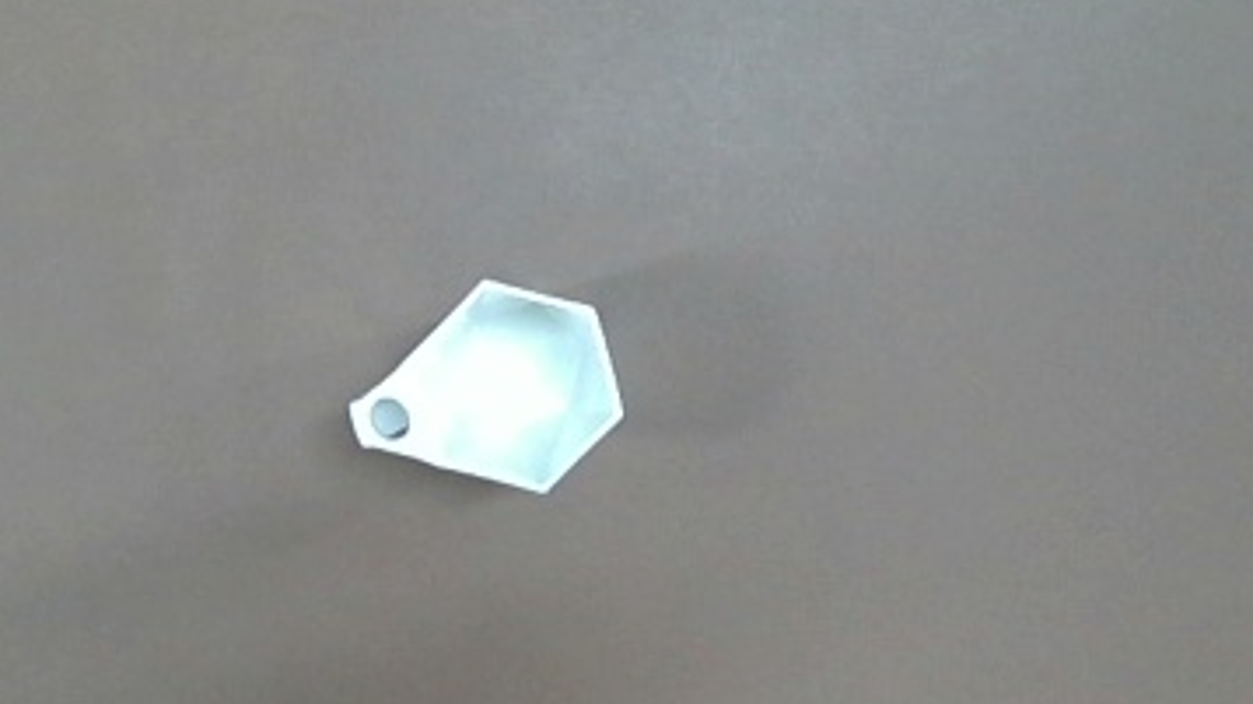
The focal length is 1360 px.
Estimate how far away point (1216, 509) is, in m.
0.645
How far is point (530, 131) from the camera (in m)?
0.619
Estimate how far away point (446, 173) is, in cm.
62.2
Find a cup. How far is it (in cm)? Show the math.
Location: (498, 397)
Endpoints: (432, 464), (592, 313)
Size in pixels = sqrt((592 - 432)**2 + (464 - 313)**2) = 220 px
Real size ~ 9.6 cm
Depth = focal length * real size / size in pixels = 1360 * 9.6 / 220 = 59.3 cm
